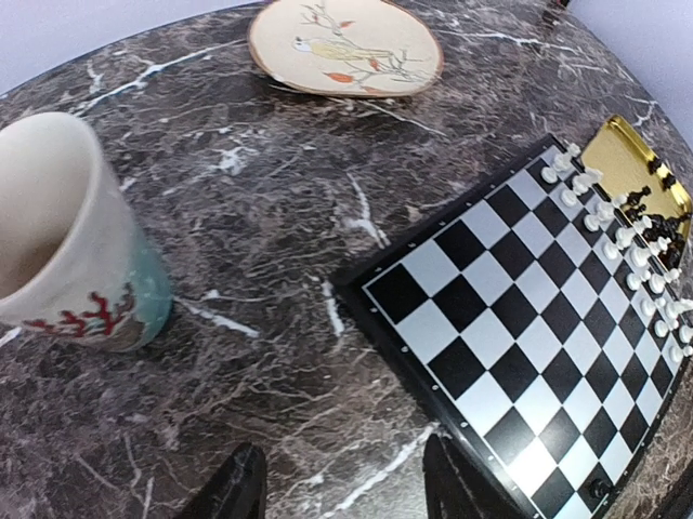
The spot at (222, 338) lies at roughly 23.2 centimetres from the camera.
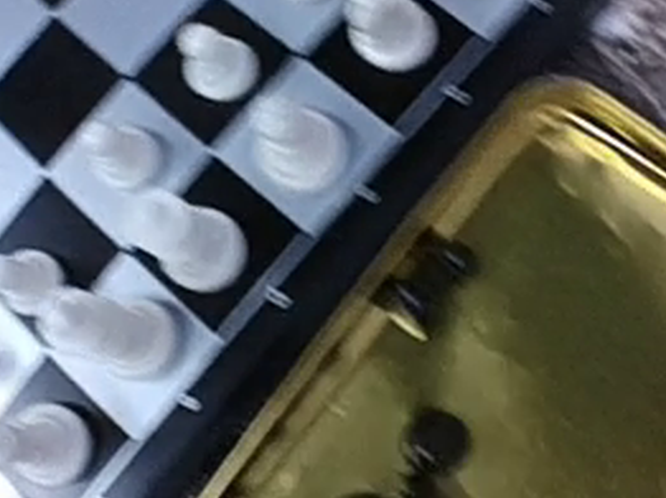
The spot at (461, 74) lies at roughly 20.3 centimetres from the camera.
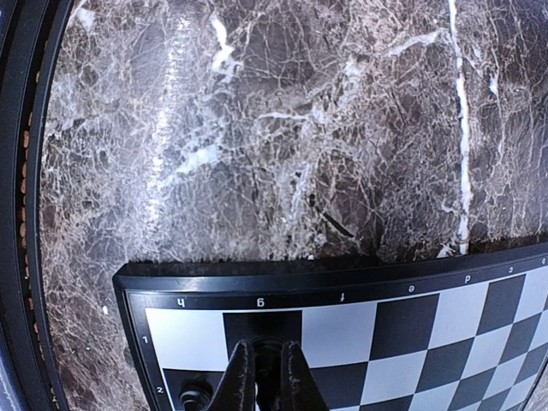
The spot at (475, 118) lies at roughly 11.5 centimetres from the camera.
